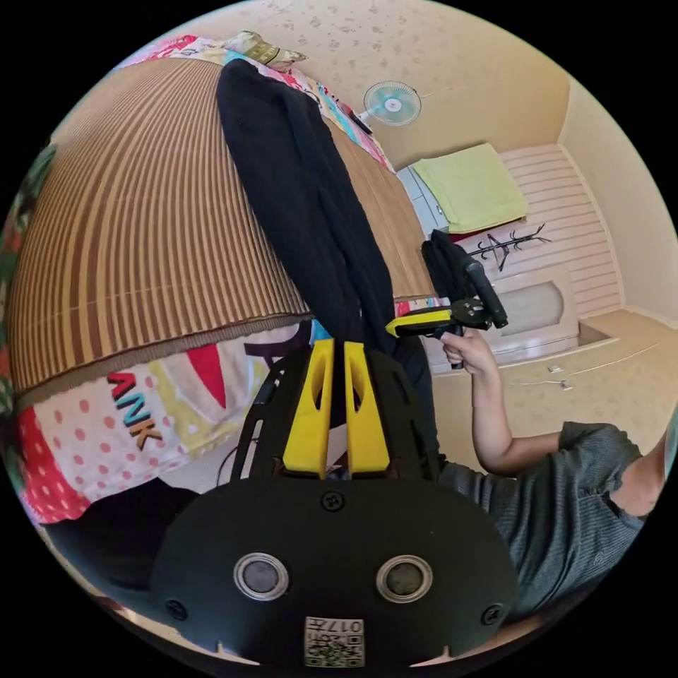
1. For this image, determine the depth of point <173, 407>. Answer in centimeters.
Point <173, 407> is at a depth of 14.0 cm.
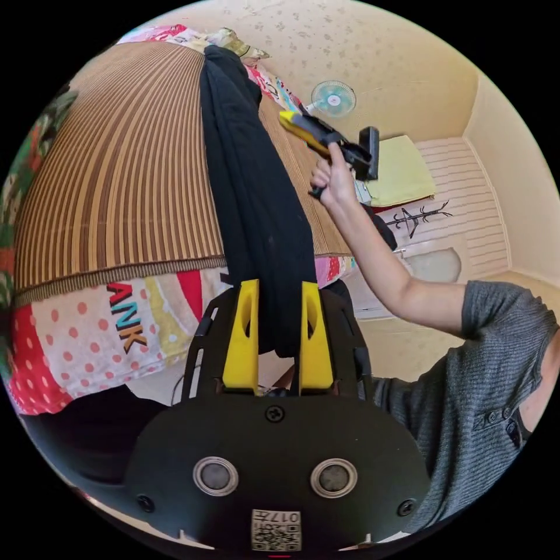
2. For this image, determine the depth of point <405, 177>. Answer in centimeters.
Point <405, 177> is at a depth of 155.3 cm.
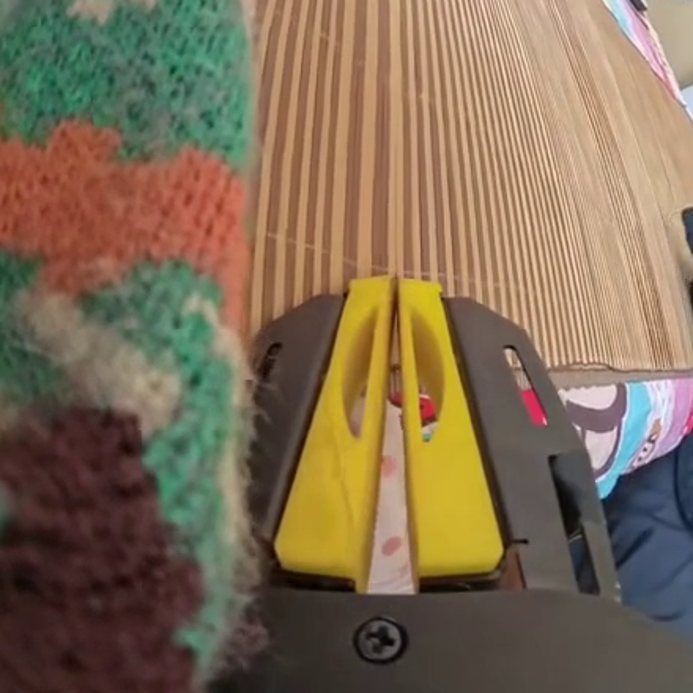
3. For this image, determine the depth of point <317, 81>. Answer in centimeters.
Point <317, 81> is at a depth of 18.5 cm.
